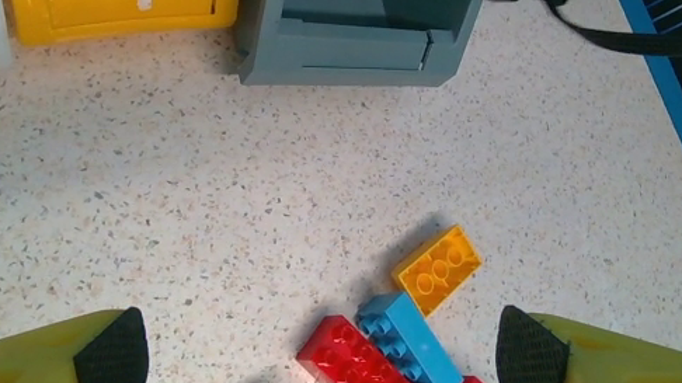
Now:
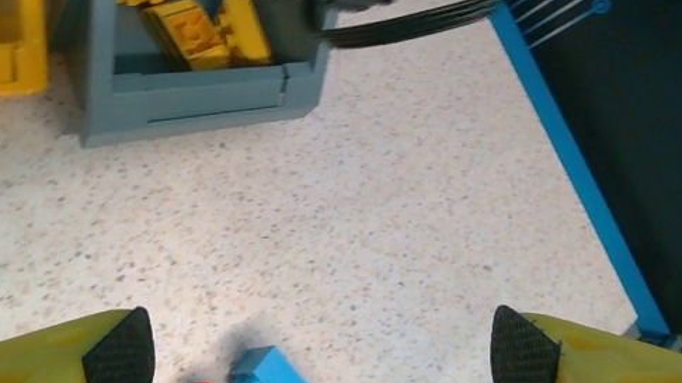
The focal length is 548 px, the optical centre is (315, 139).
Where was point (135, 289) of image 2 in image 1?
[280, 222]
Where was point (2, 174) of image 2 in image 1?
[177, 104]
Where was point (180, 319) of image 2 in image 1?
[317, 256]
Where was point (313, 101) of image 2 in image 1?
[451, 71]
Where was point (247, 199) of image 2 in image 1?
[382, 158]
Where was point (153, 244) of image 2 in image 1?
[298, 185]
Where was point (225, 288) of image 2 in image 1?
[358, 235]
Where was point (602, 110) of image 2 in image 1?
out of view
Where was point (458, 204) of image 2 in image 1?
[582, 193]
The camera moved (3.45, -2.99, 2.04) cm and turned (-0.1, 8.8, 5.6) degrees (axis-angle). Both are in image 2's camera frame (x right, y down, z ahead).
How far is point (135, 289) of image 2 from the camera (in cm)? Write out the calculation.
Same point in image 1: (280, 222)
Lens distortion: small
With the camera's turn undone = (280, 222) rotated by (0.1, -8.8, -5.6) degrees = (203, 230)
Parallax in x = 203 − 135 = 68 px
Pixels from centre = 203 − 315 = -112 px
Depth = (focal length × move right − pixels from centre × move ahead) / parallax = (548 × 3.45 − (-112) × 2.04) / 68 = (1890.6 − (-228.48)) / 68 = 2119.08 / 68 = 31.2 cm
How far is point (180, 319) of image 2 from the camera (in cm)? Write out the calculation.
Same point in image 1: (317, 256)
Lens distortion: small
With the camera's turn undone = (317, 256) rotated by (0.1, -8.8, -5.6) degrees = (244, 260)
Parallax in x = 244 − 180 = 64 px
Pixels from centre = 244 − 315 = -71 px
Depth = (focal length × move right − pixels from centre × move ahead) / parallax = (548 × 3.45 − (-71) × 2.04) / 64 = (1890.6 − (-144.84)) / 64 = 2035.44 / 64 = 31.8 cm
